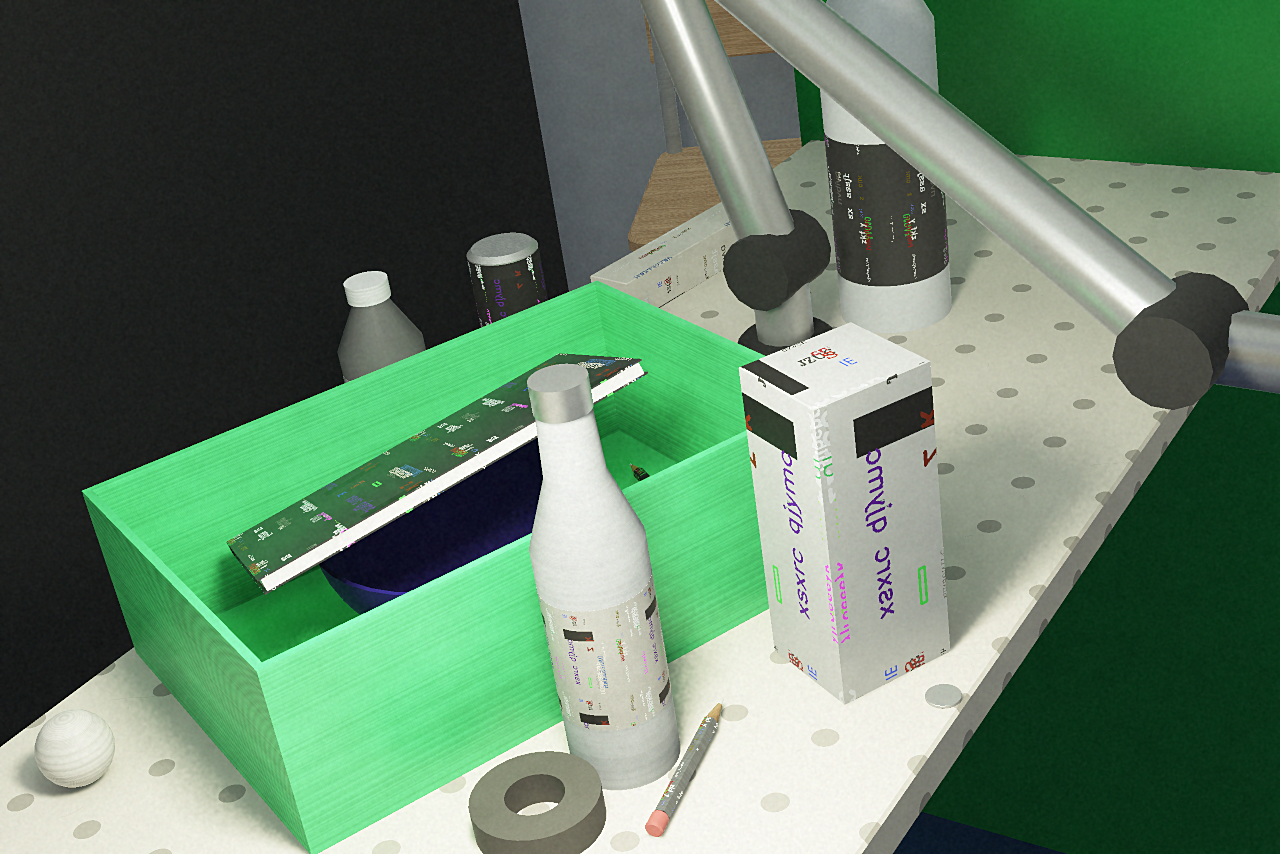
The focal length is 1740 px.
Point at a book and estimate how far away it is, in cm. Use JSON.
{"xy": [408, 475], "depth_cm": 99.3}
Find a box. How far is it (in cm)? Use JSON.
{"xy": [673, 259], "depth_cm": 146.2}
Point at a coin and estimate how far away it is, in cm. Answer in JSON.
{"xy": [943, 696], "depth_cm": 95.2}
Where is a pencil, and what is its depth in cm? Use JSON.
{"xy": [683, 773], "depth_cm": 91.4}
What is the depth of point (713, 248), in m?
1.498
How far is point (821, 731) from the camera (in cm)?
94.3
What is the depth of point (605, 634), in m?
0.876
